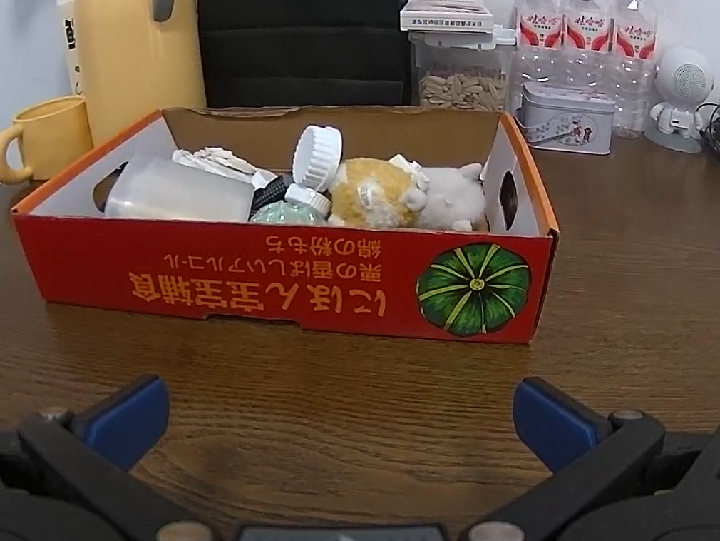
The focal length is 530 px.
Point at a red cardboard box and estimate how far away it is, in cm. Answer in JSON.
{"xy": [379, 282], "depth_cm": 27.4}
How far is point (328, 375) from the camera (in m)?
0.272
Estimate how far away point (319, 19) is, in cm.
56.9
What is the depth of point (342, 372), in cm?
27.4
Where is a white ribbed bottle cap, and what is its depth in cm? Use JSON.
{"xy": [320, 144], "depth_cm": 30.7}
